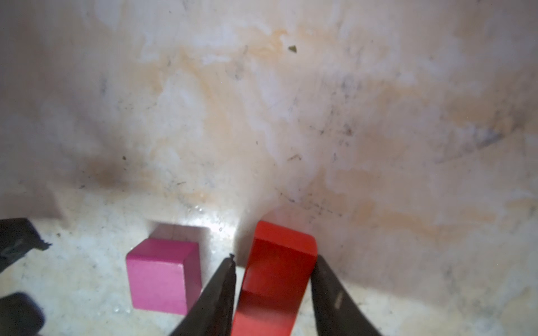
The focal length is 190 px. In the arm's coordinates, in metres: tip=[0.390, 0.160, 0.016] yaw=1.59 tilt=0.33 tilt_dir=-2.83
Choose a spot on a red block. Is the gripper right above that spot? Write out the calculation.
Red block: at (279, 291)
Spot straight below the gripper: (270, 273)
Error right in the image ≈ 0.005 m
Error up in the image ≈ -0.003 m
Image right, in the arm's axes = (cos(yaw), sin(yaw)) = (cos(1.59), sin(1.59)) = (-0.019, 1.000)
Image up, in the arm's axes = (-sin(yaw), cos(yaw)) = (-1.000, -0.019)
Move = error right * image right + error up * image up = 0.005 * (-0.019, 1.000) + (-0.003) * (-1.000, -0.019) = (0.003, 0.005) m
Target = tip + move = (0.390, 0.160) + (0.003, 0.005) = (0.393, 0.165) m
Distance to move = sqrt(0.003^2 + 0.005^2) = 0.006 m
Lined up (within 0.02 m)? 0.006 < 0.02, so yes
